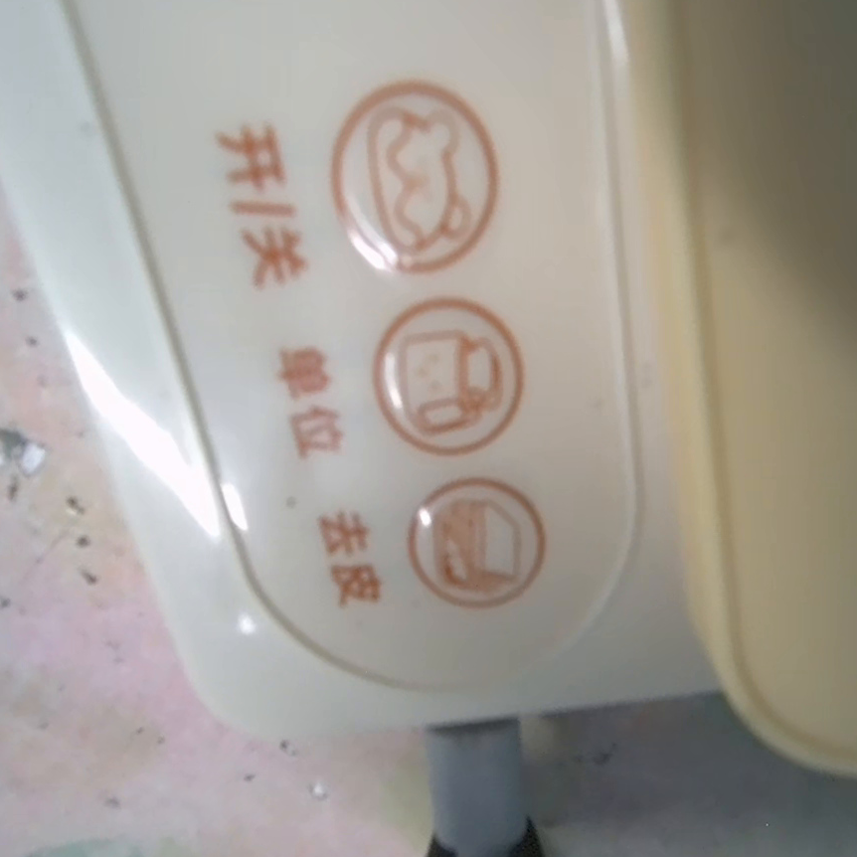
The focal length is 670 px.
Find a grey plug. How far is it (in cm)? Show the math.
Pixel: (469, 772)
Edge pixels: (431, 809), (525, 800)
Apparent span = √((525 - 431)² + (809 - 800)²) = 94 px
True span ≈ 1.2 cm
Distance from the camera = focal length × true span / apparent span = 670 × 1.2 / 94 = 8.6 cm
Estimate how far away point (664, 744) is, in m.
0.094
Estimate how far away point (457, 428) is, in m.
0.064
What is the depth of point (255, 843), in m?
0.104
